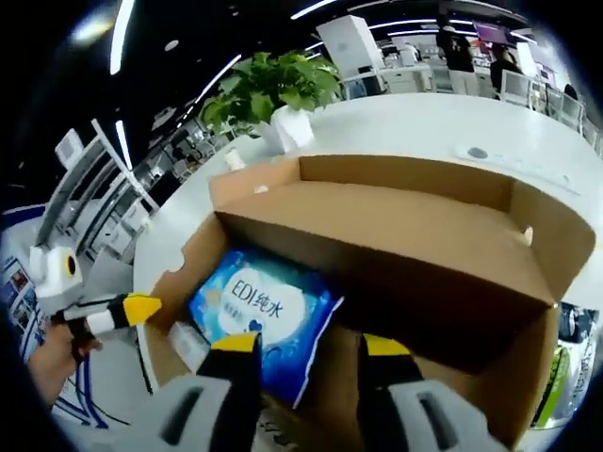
| point (x=325, y=126) camera distance | 57 cm |
| point (x=177, y=169) vs point (x=272, y=333) farther | point (x=177, y=169) |
| measured depth of point (x=266, y=156) | 59 cm |
| point (x=225, y=291) depth estimate | 20 cm |
| depth of point (x=389, y=250) | 9 cm |
| point (x=225, y=291) / point (x=266, y=156) distance | 51 cm |
| depth of point (x=317, y=337) | 12 cm |
| est. distance point (x=325, y=126) to point (x=177, y=169) | 525 cm |
